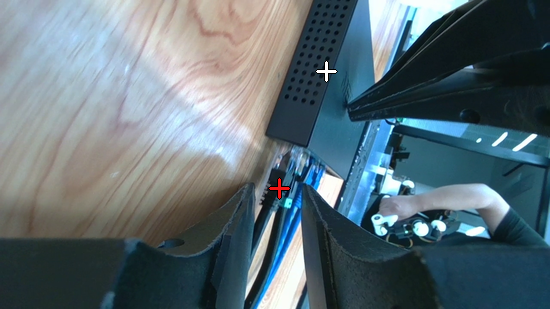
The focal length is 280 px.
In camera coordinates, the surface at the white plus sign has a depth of 5.7 inches.
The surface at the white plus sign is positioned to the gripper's right.
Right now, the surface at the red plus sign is 0.2 inches from the gripper tips.
